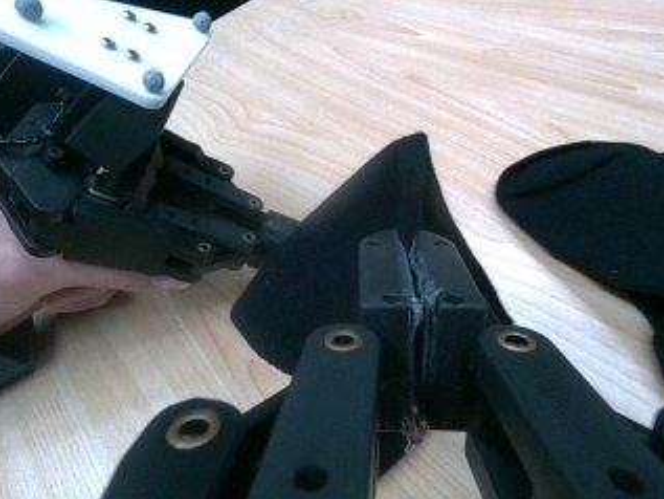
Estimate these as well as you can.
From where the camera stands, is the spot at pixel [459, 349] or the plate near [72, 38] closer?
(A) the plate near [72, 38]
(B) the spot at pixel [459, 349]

B

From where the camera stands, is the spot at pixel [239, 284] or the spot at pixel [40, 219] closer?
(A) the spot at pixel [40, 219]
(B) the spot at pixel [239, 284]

A

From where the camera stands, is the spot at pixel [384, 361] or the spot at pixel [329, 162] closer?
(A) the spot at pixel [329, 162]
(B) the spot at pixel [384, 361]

B

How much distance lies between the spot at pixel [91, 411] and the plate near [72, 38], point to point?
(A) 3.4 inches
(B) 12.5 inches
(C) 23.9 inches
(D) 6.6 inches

D

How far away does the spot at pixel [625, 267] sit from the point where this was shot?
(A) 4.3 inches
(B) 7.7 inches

B

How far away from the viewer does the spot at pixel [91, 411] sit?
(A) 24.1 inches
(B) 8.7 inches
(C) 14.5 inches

B

